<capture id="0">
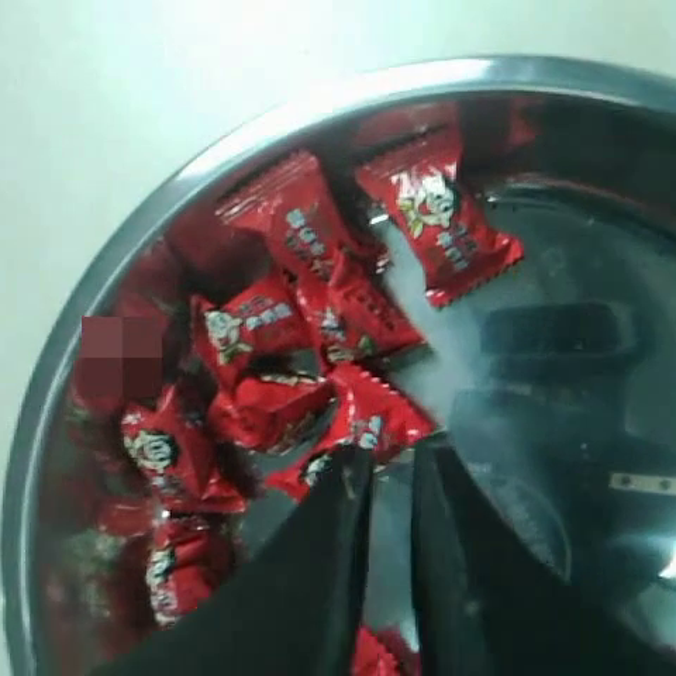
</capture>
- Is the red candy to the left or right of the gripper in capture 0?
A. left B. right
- B
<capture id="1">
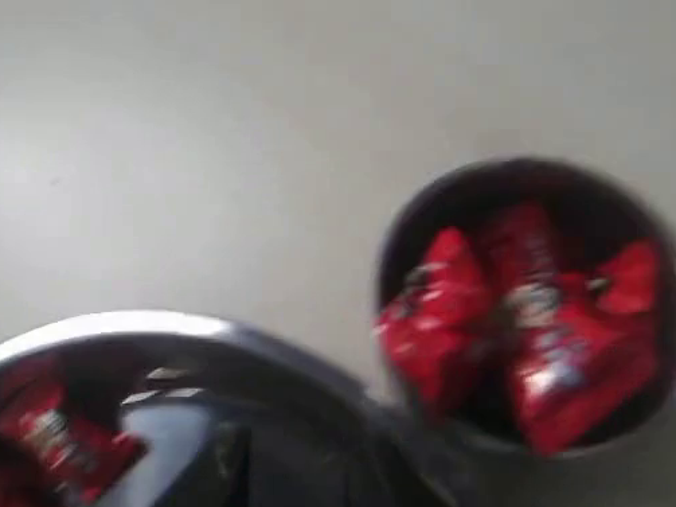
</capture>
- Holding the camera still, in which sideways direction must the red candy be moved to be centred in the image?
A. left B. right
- B
